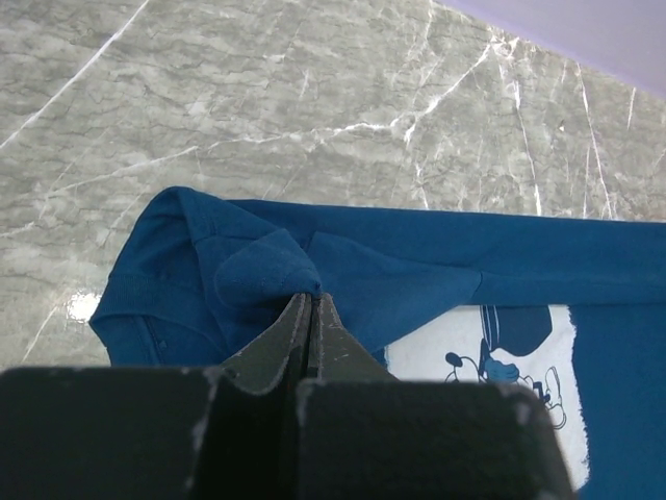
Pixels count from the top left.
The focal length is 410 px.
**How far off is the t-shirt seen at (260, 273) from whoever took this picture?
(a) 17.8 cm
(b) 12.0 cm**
a

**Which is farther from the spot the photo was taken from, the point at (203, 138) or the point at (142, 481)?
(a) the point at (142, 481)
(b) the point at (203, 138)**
b

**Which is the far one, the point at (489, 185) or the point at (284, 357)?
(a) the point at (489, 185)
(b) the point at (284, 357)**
a

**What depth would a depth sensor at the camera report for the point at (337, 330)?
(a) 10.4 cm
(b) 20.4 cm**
a

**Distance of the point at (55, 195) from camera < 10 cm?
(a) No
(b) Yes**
a

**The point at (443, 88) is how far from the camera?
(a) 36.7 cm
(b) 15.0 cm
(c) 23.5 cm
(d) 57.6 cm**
a

